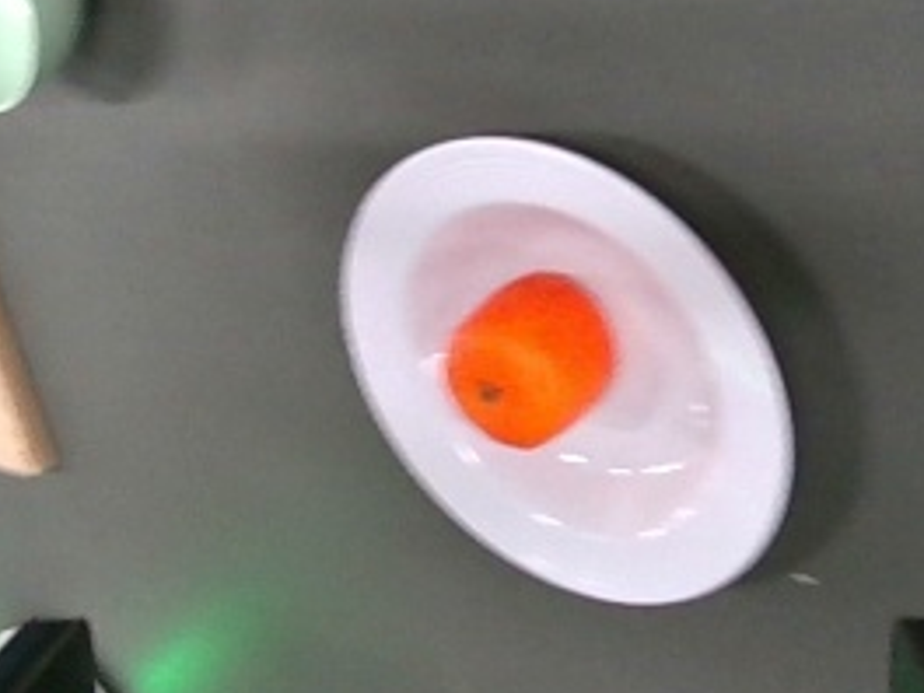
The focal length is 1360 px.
How wide is the orange near (526,355) from the gripper's point of view (mm)?
72

Any idea how far the plate near (705,502) is from the orange near (526,355) (mm)?
96

